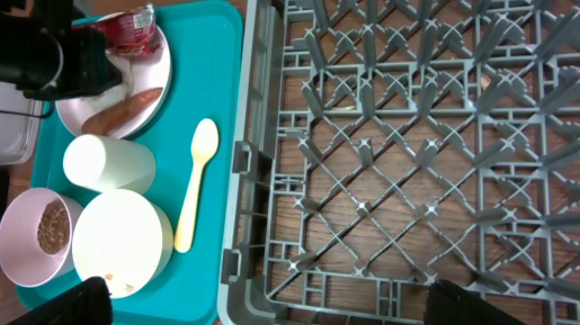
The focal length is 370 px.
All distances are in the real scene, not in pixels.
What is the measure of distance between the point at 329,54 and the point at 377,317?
0.28m

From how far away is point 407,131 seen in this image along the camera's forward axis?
15.27 inches

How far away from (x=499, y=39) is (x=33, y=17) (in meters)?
0.44

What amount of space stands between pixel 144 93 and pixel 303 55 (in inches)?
8.16

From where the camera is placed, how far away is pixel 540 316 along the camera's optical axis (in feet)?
1.08

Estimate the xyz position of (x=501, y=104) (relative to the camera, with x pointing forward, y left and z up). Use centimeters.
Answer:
(36.6, -20.5, 5.7)

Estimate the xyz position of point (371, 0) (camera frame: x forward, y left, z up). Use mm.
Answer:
(376, -82, 165)

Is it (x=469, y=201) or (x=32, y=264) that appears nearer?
(x=469, y=201)

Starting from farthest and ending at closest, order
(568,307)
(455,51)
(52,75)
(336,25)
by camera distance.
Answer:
(336,25), (455,51), (52,75), (568,307)

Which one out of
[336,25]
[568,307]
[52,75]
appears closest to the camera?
[568,307]

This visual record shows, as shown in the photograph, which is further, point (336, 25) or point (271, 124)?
point (336, 25)

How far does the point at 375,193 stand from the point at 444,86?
0.411ft

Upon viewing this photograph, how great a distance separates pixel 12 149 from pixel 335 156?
0.46 metres

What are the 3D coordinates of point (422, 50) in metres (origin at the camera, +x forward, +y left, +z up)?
(0.353, -0.125, 0.106)

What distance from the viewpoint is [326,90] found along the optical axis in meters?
0.42

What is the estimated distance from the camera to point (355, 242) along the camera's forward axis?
1.243 feet

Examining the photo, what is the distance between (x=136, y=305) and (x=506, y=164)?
428mm

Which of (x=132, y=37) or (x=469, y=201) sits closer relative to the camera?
(x=469, y=201)

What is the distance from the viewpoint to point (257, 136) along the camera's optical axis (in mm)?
364

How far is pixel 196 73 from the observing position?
0.47m

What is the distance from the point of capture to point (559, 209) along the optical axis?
0.34 m

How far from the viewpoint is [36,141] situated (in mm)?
512

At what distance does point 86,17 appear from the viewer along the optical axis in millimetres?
532
